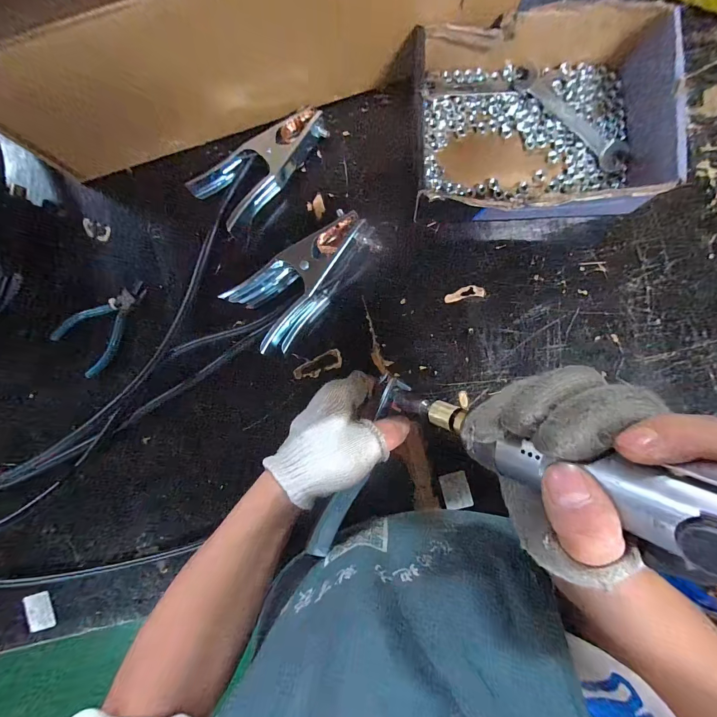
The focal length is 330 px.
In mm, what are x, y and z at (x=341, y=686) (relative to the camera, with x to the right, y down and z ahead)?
(-9, 181, 181)

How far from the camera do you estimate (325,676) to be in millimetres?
187

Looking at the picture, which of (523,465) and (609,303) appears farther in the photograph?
(609,303)

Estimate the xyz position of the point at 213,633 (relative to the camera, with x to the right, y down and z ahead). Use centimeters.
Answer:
(-11.3, 21.4, 25.5)

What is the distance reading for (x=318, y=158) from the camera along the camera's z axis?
1.265 feet

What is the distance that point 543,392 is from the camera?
0.164m

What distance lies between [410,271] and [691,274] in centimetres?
30.8

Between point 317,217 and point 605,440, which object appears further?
point 317,217

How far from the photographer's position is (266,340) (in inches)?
13.28

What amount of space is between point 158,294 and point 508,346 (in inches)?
16.29

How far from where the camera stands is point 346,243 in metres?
0.329

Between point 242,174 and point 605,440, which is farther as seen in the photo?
point 242,174

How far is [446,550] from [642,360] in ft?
0.979

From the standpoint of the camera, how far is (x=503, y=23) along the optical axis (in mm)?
334

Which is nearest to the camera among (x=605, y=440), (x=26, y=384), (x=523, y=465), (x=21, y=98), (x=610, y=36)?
(x=605, y=440)

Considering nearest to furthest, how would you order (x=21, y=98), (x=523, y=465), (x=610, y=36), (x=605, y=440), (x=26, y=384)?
(x=605, y=440)
(x=523, y=465)
(x=21, y=98)
(x=610, y=36)
(x=26, y=384)

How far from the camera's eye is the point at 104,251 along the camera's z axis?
391mm

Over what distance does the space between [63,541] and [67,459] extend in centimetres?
10.3

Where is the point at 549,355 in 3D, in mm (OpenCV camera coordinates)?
(213, -4, 367)

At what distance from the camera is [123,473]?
1.263 ft

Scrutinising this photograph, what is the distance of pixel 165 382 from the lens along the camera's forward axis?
37.3cm

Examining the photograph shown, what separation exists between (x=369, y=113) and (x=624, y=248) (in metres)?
0.328

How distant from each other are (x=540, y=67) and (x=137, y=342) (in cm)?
56.5
